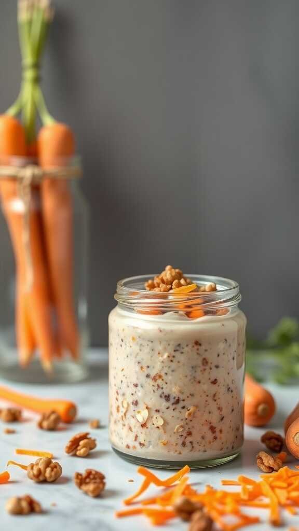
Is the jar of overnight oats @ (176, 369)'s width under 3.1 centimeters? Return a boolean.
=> False
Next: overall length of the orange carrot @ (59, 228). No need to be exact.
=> 16 centimeters.
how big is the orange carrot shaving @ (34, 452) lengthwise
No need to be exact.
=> 2 centimeters.
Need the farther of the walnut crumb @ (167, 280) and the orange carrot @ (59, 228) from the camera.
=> The orange carrot.
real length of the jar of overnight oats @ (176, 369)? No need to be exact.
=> 10 centimeters.
